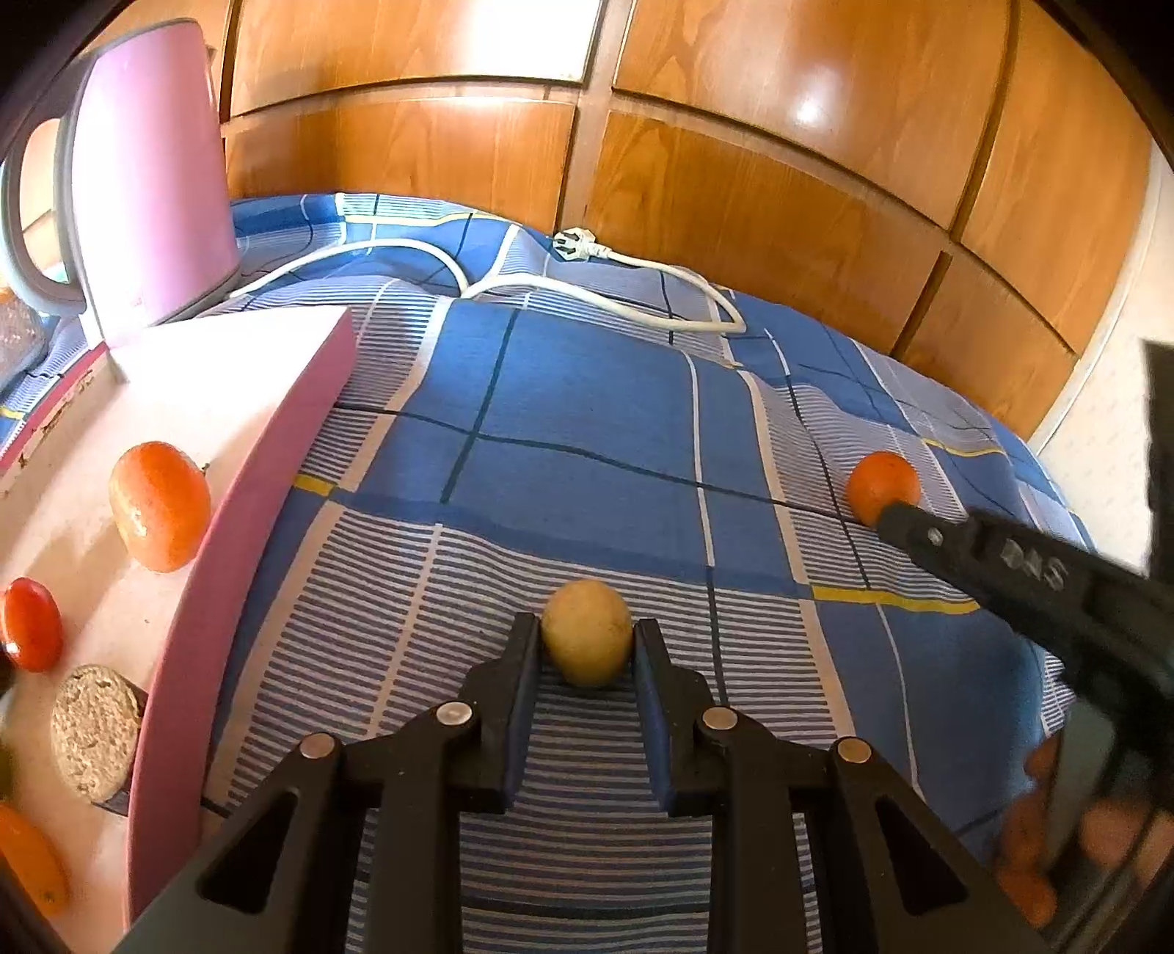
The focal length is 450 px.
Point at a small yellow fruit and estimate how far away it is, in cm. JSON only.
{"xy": [588, 646], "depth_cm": 10.8}
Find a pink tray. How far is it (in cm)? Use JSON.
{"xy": [243, 514], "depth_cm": 9.9}
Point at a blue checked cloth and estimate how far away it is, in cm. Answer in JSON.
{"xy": [588, 440], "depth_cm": 18.7}
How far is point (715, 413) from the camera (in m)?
0.22
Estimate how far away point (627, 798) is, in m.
0.10
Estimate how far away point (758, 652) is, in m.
0.14
